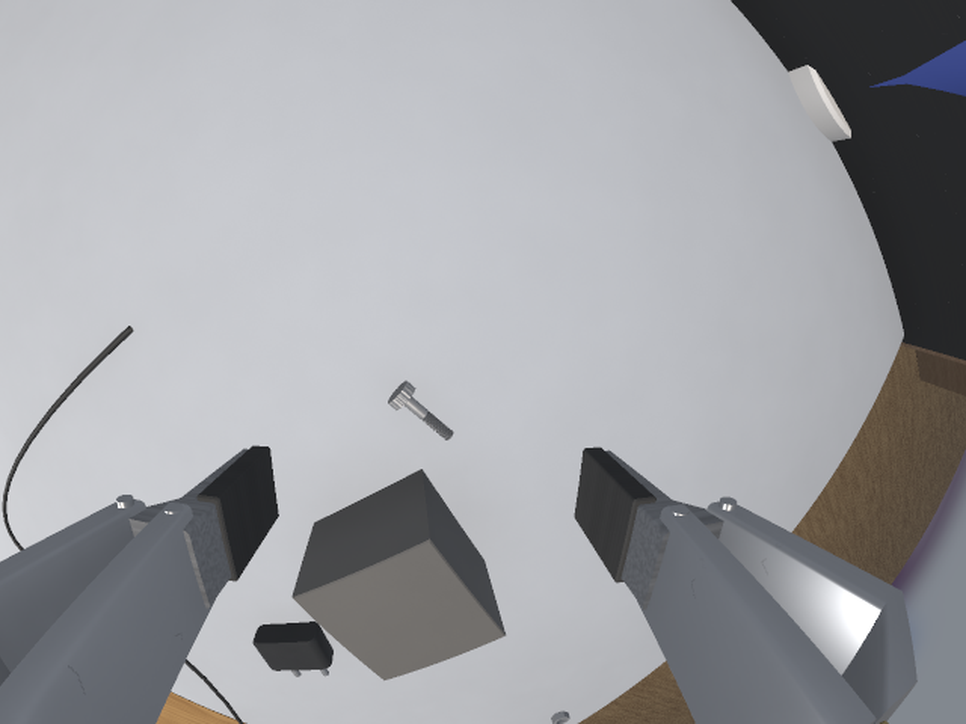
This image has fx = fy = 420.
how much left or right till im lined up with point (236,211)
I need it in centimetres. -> left 7.8 cm
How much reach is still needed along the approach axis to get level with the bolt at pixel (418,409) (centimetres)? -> 4.3 cm
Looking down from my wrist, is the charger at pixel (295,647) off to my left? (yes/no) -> yes
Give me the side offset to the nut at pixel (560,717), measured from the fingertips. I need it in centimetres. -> right 10.5 cm
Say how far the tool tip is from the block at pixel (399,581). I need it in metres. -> 0.039 m
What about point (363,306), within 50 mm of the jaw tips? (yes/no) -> no
